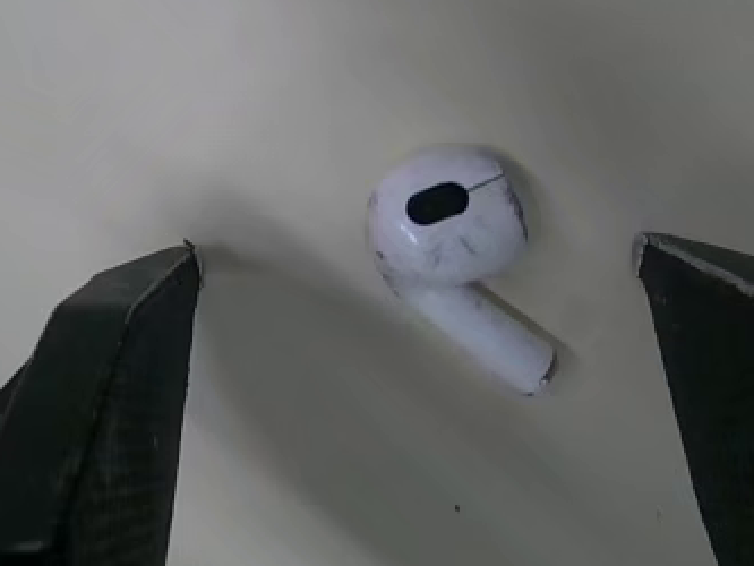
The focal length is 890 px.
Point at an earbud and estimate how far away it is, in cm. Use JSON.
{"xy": [444, 218], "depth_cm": 9.9}
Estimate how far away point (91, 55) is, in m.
0.102
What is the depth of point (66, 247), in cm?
10.7
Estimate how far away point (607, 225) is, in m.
0.102
